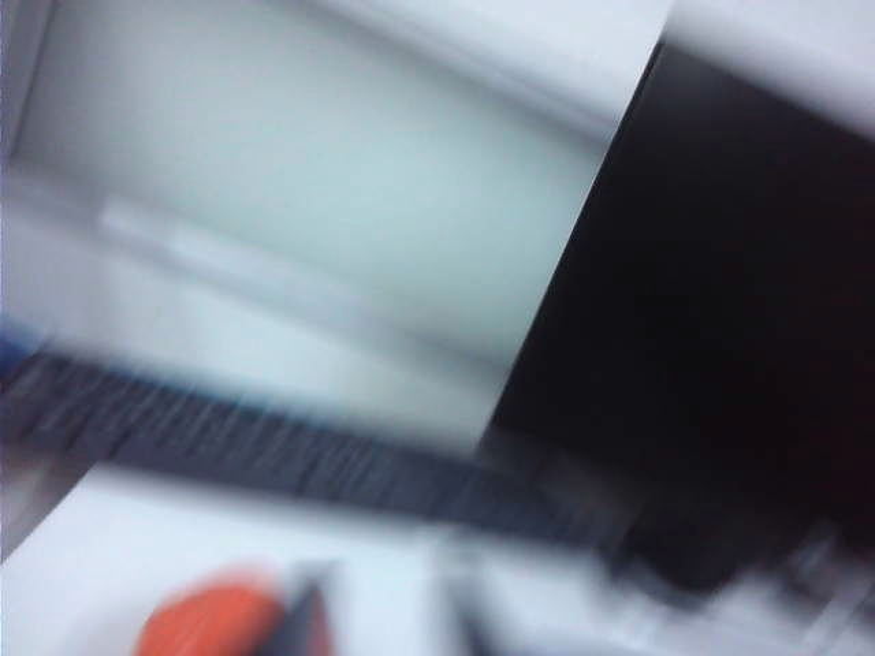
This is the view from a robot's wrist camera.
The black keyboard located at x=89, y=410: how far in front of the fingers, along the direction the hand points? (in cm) 25.0 centimeters
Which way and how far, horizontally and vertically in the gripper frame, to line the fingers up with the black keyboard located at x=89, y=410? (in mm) left 218 millimeters / down 154 millimeters
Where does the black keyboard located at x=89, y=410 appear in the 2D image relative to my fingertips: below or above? above
